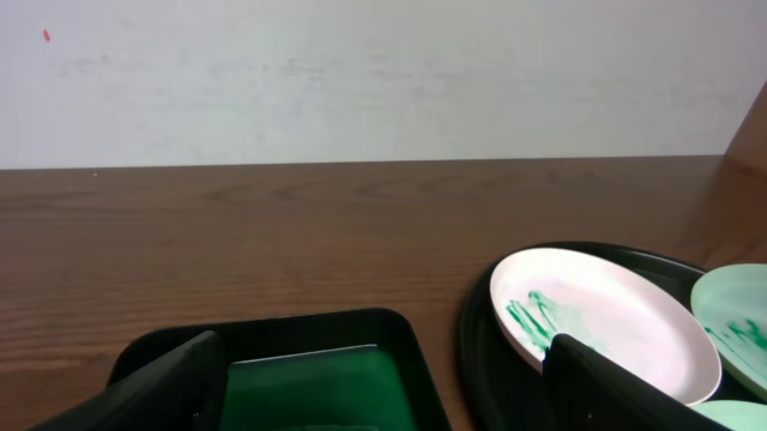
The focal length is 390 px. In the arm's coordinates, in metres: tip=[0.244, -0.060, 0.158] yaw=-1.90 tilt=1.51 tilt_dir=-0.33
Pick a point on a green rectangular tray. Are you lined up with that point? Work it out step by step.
Green rectangular tray: pixel (310, 323)
Going straight down, the gripper lands: below the picture
Offset right in the picture ~ -0.040 m
Offset up in the picture ~ 0.146 m
Picture right, in the arm's axes = (cos(yaw), sin(yaw)) = (cos(-1.90), sin(-1.90)) = (-0.323, -0.946)
Picture up, in the arm's axes = (-sin(yaw), cos(yaw)) = (0.946, -0.323)
Move = offset right * picture right + offset up * picture up = -0.040 * (-0.323, -0.946) + 0.146 * (0.946, -0.323) = (0.151, -0.009) m
New position = tip + move = (0.244, -0.060) + (0.151, -0.009) = (0.395, -0.069) m
Length of the move = sqrt(0.151**2 + (-0.009)**2) = 0.151 m
Lined up (within 0.02 m)? 0.151 >= 0.02, so no
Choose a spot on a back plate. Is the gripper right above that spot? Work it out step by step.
Back plate: pixel (623, 317)
Going straight down, the gripper lands: below the picture
Offset right in the picture ~ 0.243 m
Offset up in the picture ~ 0.204 m
Picture right, in the arm's axes = (cos(yaw), sin(yaw)) = (cos(-1.90), sin(-1.90)) = (-0.323, -0.946)
Picture up, in the arm's axes = (-sin(yaw), cos(yaw)) = (0.946, -0.323)
Move = offset right * picture right + offset up * picture up = 0.243 * (-0.323, -0.946) + 0.204 * (0.946, -0.323) = (0.114, -0.296) m
New position = tip + move = (0.244, -0.060) + (0.114, -0.296) = (0.358, -0.356) m
Length of the move = sqrt(0.114**2 + (-0.296)**2) = 0.317 m
Lined up (within 0.02 m)? 0.317 >= 0.02, so no
